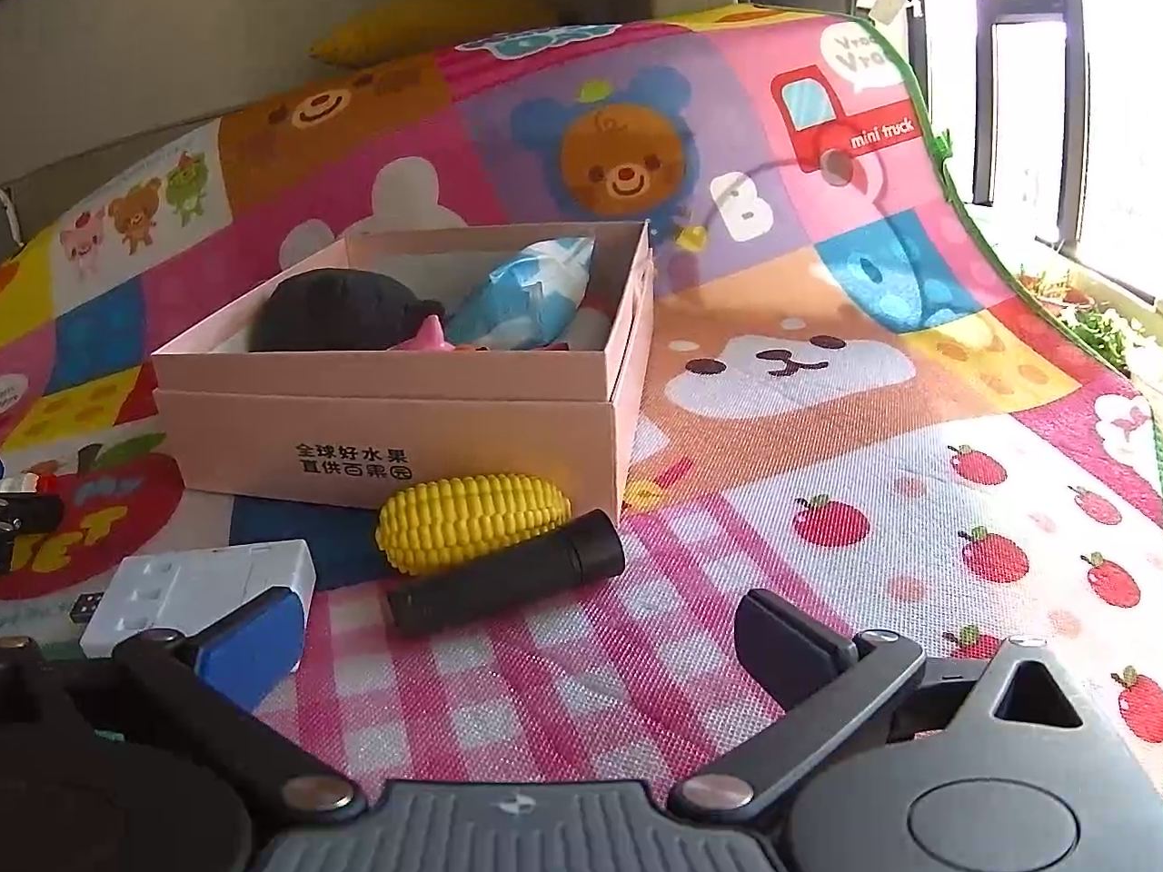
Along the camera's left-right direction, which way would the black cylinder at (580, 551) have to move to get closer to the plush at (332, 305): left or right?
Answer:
left
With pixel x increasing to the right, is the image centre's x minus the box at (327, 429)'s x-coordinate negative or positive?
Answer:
positive
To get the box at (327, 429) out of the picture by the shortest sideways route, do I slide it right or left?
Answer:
left
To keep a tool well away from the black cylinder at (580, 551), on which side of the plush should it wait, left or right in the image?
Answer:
left
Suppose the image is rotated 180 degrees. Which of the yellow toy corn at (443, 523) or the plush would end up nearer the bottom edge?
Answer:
the plush
